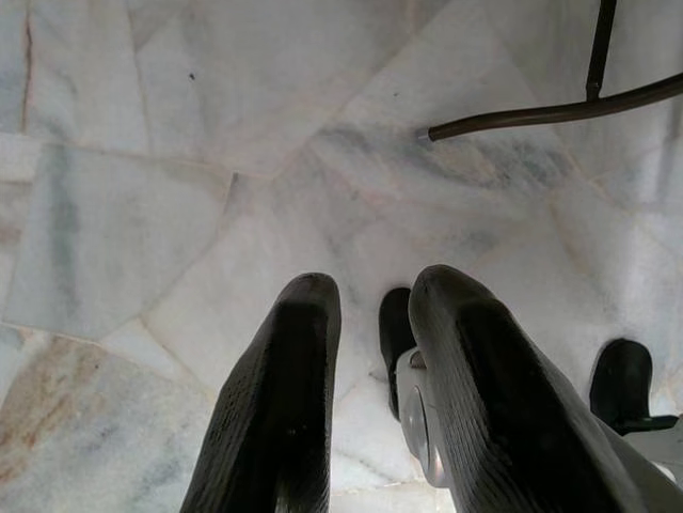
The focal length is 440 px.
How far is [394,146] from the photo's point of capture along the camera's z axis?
26.73 inches

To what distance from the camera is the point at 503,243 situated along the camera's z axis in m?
0.66

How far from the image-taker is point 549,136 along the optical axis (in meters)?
0.66

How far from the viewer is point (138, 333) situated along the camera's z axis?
2.249 feet

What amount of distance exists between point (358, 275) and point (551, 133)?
368mm

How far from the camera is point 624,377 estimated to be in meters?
0.61

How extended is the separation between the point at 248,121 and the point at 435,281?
0.67 meters

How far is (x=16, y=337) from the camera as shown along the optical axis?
2.310 feet

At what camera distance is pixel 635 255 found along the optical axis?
646 mm

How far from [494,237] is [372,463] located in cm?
38.4

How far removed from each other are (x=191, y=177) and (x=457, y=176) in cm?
42.2

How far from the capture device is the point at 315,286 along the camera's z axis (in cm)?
9.0

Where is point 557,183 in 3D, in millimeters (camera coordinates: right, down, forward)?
(324, -107, 658)

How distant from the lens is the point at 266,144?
2.277 ft

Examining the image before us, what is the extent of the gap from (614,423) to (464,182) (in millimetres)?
404

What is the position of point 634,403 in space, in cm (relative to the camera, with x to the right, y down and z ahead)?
(40.9, 21.1, 60.6)

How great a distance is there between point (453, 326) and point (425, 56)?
705 mm

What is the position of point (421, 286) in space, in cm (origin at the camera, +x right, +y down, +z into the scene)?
(1.7, 0.7, 9.7)
